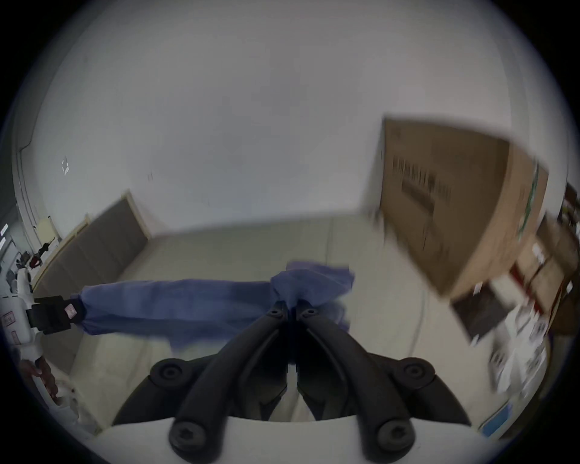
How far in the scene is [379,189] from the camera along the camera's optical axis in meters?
0.78

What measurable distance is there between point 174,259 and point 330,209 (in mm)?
819

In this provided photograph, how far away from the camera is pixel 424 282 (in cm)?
41.8

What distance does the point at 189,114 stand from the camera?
58.2 cm

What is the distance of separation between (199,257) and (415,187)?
90.4 centimetres

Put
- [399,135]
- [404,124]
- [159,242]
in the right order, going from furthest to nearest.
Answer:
[159,242], [399,135], [404,124]

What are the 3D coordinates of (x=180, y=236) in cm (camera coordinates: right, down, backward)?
(-64.5, 2.4, -87.9)

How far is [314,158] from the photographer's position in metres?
0.72

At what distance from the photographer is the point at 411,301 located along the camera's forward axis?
38.0 centimetres

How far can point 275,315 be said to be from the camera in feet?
0.29

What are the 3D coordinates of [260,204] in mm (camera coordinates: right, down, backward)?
(-151, -141, -853)

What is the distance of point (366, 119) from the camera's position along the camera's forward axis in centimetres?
59.8

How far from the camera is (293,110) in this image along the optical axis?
59.8 cm

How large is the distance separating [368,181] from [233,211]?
71.0 centimetres

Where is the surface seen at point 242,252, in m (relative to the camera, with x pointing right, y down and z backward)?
(-0.195, 0.082, -0.678)

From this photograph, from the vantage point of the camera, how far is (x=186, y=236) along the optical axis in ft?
2.82

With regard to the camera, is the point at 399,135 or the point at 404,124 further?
the point at 399,135

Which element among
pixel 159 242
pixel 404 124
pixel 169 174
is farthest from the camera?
pixel 159 242

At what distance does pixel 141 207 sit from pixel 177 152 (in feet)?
1.69

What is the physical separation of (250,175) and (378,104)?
0.68m

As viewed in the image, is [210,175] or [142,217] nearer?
[210,175]

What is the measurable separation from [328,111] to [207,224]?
85.6 cm

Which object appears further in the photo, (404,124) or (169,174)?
(169,174)
